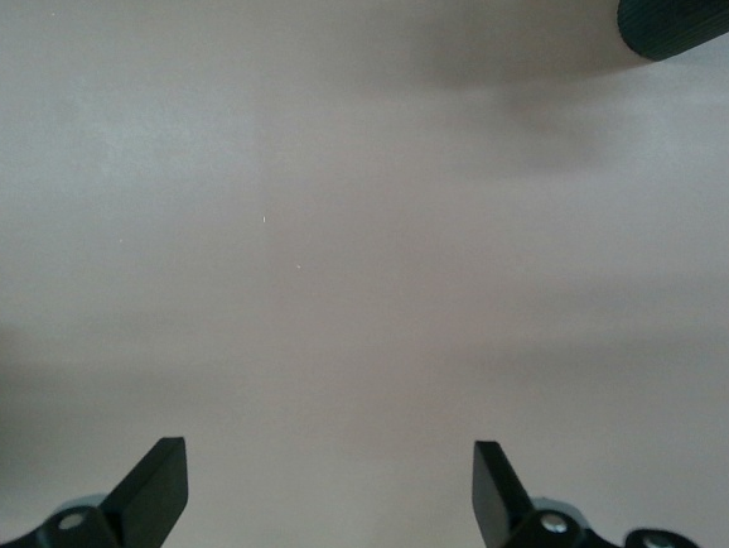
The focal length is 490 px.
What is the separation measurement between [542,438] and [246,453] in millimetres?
375

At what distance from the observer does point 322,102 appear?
0.55 metres

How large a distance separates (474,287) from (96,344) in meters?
0.47

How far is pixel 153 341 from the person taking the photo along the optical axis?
599 millimetres

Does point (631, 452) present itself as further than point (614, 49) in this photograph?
Yes

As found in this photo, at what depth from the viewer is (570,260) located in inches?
22.41

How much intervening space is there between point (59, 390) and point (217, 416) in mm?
202

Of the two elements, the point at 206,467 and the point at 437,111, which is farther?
the point at 206,467

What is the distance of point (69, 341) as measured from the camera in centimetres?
60.1

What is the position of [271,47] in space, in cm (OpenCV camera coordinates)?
(-10.3, -25.1, 53.9)

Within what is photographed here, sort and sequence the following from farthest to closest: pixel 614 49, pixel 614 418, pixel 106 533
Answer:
pixel 614 418, pixel 614 49, pixel 106 533

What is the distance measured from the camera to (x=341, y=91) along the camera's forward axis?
0.55 meters

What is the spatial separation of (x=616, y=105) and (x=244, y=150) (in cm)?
42.2

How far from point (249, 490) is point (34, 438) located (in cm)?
28.4

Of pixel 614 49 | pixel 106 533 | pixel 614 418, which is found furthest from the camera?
pixel 614 418

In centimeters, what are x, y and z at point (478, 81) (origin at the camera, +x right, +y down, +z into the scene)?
(12.7, -21.4, 53.9)

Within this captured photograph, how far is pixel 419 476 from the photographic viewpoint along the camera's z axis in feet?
2.03

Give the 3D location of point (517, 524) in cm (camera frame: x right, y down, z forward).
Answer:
(3.5, 5.8, 11.2)

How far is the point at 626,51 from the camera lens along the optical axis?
53.0 cm

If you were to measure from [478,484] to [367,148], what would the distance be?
0.46 m

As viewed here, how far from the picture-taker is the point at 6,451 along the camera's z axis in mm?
628

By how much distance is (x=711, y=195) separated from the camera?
55.3 cm

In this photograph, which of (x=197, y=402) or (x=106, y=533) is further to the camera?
(x=197, y=402)
